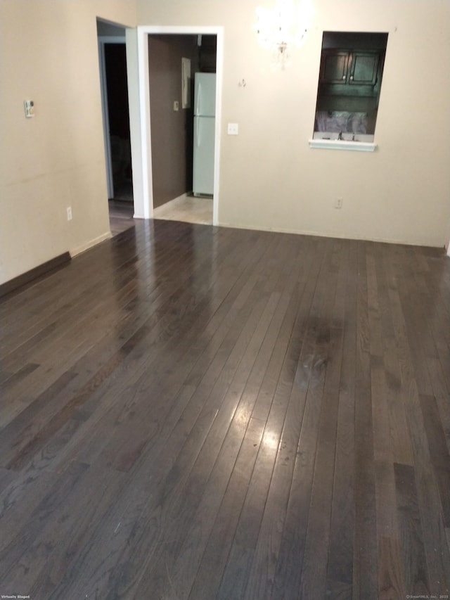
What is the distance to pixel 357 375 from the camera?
2.47 metres

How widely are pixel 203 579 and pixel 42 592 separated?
49 centimetres

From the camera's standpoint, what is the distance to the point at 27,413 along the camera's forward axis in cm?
207

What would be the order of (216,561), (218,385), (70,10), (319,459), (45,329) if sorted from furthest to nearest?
(70,10) → (45,329) → (218,385) → (319,459) → (216,561)

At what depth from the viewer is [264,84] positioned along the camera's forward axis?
4645 millimetres

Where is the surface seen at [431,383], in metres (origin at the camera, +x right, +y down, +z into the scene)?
(1.13, 0.45, 2.42)

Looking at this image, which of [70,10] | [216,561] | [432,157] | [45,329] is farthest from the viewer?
[432,157]

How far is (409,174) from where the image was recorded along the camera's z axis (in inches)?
183

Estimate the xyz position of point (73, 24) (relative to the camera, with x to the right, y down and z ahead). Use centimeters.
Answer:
(-128, -233, 374)

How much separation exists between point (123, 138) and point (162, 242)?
7.80ft

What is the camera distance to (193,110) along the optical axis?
649cm

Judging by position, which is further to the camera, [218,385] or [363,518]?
[218,385]

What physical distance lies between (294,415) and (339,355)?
0.67 metres

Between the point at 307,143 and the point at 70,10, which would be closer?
the point at 70,10

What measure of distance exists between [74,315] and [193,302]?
851mm

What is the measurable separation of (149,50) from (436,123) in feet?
10.5

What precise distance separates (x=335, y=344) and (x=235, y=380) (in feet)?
2.51

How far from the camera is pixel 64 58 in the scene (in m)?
3.69

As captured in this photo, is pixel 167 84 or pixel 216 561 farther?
pixel 167 84

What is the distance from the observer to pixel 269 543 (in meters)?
1.51

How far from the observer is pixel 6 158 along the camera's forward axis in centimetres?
321

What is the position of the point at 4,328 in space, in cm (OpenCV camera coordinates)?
(-142, 19, 285)

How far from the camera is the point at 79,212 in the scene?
13.9ft
